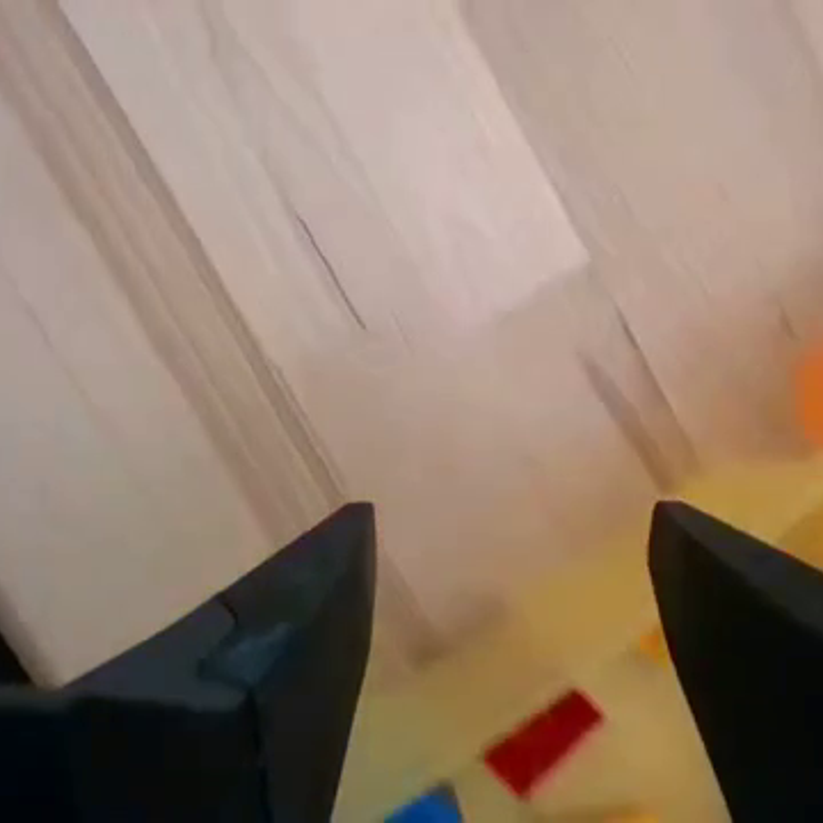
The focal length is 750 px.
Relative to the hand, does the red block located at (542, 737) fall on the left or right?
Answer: Going by the photo, right.
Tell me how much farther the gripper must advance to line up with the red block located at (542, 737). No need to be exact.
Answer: 0.06 m.
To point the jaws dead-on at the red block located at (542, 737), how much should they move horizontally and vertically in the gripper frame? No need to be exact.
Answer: Shift 0.01 m right and 0.09 m down.
